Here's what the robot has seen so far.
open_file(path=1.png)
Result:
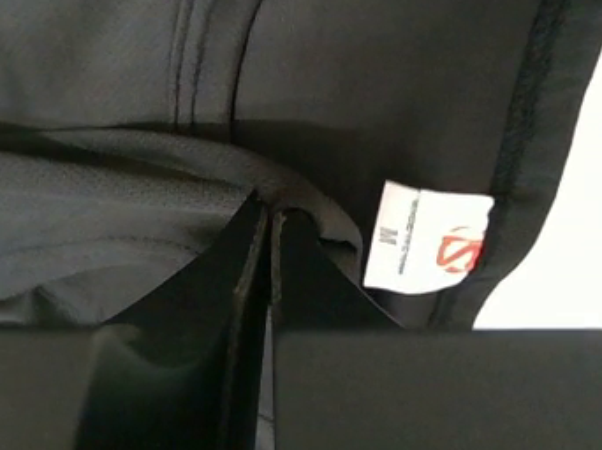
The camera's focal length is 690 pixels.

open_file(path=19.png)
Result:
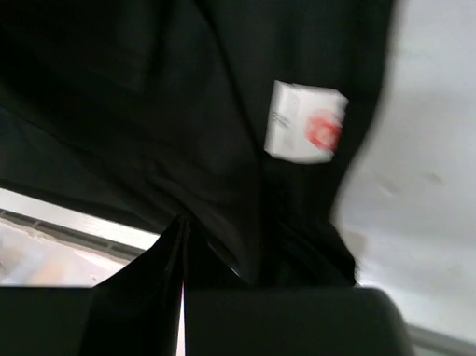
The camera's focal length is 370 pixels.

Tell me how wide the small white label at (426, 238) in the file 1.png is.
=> 2.6 cm
